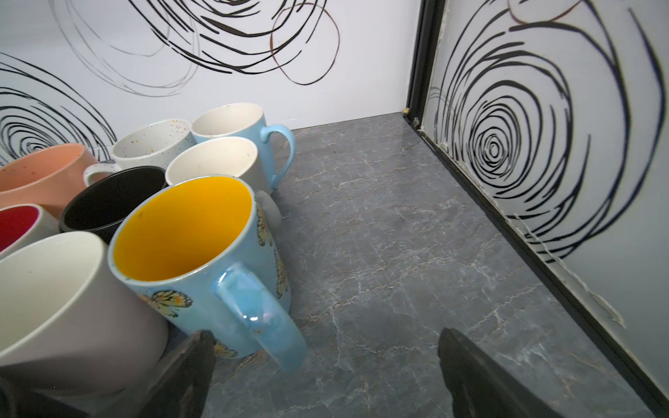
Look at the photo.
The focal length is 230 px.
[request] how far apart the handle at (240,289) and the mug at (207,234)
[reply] roughly 0.098 metres
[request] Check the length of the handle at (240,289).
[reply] roughly 0.064 metres
